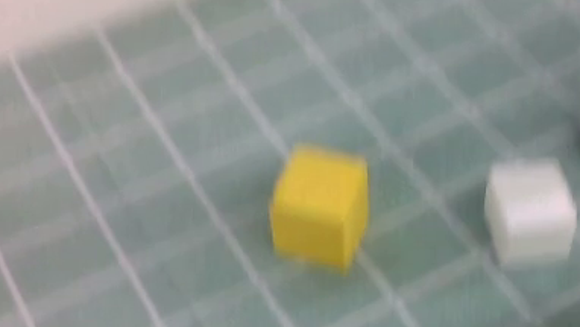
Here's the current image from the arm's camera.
- I'm wondering whether the white cube near (529, 206) is less wide than 0.02 m.
- Nope
- Depth to the white cube near (529, 206), please. [metres] No need to be exact.
- ~0.42 m
